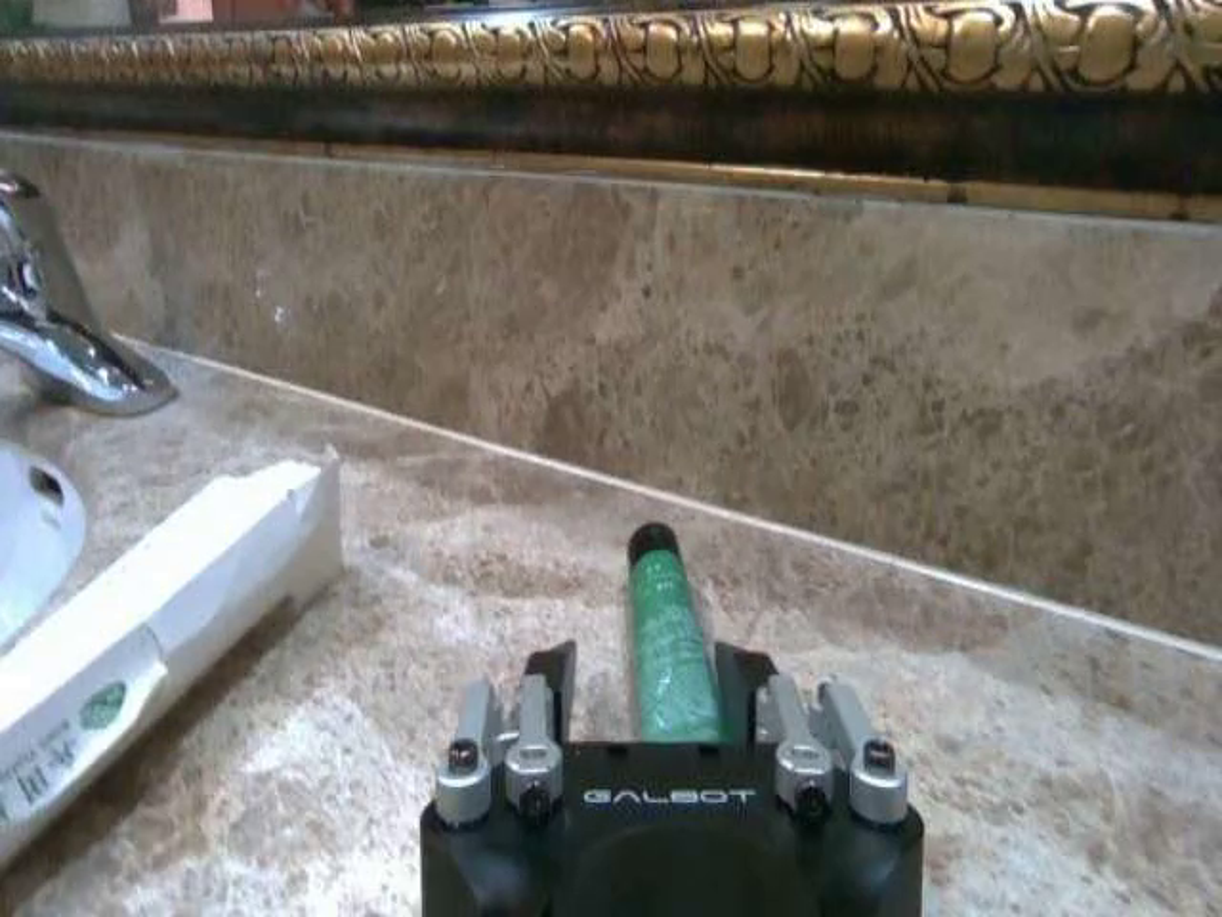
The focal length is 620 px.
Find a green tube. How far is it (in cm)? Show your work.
Pixel: (676, 696)
Edge pixels: (634, 637), (699, 631)
Apparent size = √((699 − 634)² + (637 − 631)²) = 65 px
Physical size ≈ 2.4 cm
Depth = focal length × physical size ÷ apparent size = 620 × 2.4 ÷ 65 = 22.9 cm
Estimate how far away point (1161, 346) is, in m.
0.230
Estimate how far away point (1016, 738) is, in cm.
22.1
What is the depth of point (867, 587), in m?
0.282
